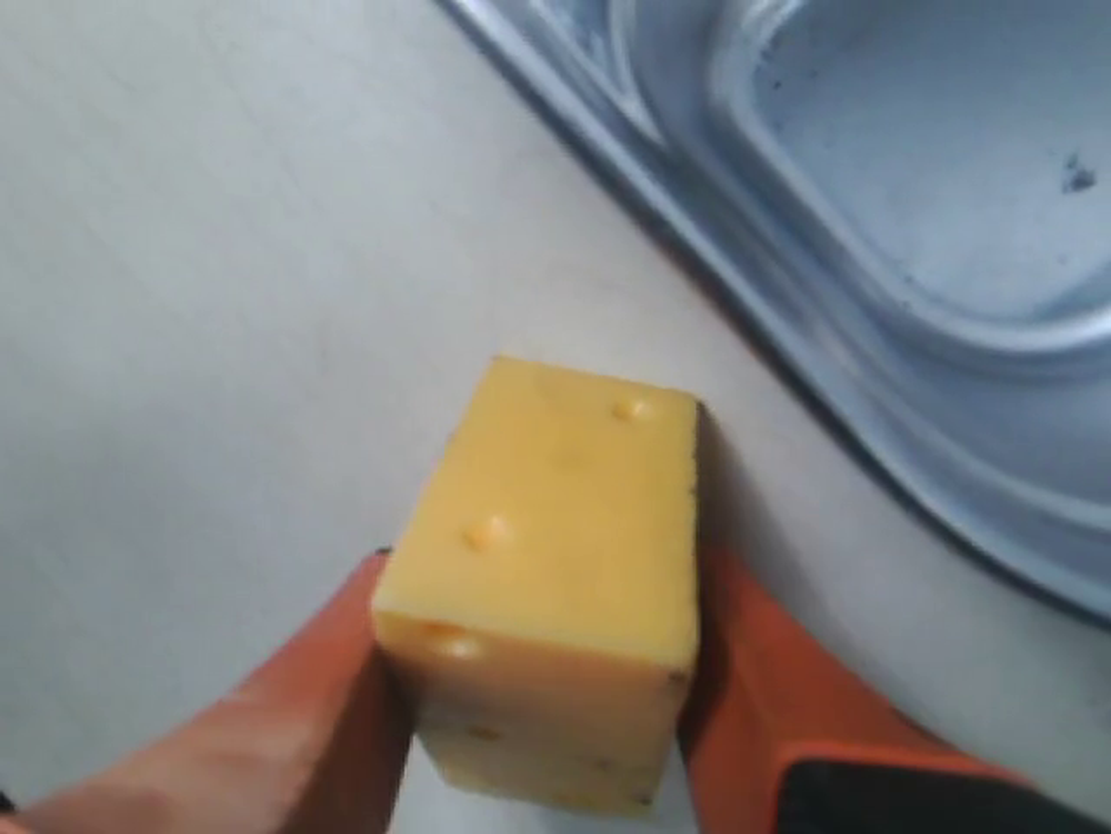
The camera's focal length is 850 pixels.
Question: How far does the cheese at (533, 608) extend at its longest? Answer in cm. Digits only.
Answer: 5.8

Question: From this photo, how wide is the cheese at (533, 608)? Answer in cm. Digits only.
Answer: 3.3

